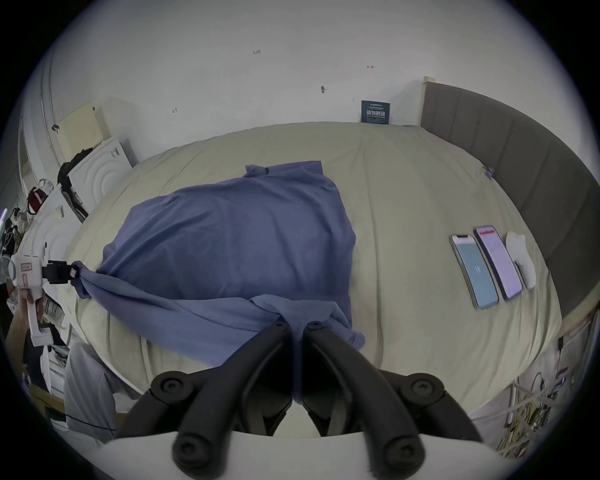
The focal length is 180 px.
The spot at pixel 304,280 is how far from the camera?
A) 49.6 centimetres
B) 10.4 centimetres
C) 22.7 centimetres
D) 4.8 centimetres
C) 22.7 centimetres
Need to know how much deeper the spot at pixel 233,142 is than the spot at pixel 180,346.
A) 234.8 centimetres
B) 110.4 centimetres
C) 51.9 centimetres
C) 51.9 centimetres
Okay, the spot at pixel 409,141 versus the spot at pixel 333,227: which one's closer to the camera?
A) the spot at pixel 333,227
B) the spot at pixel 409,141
A) the spot at pixel 333,227
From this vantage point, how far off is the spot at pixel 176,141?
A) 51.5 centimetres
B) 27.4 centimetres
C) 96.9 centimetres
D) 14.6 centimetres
C) 96.9 centimetres
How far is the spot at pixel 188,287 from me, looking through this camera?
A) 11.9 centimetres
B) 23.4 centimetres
B) 23.4 centimetres
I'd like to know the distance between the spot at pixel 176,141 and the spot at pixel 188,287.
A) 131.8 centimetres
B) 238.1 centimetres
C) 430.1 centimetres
A) 131.8 centimetres
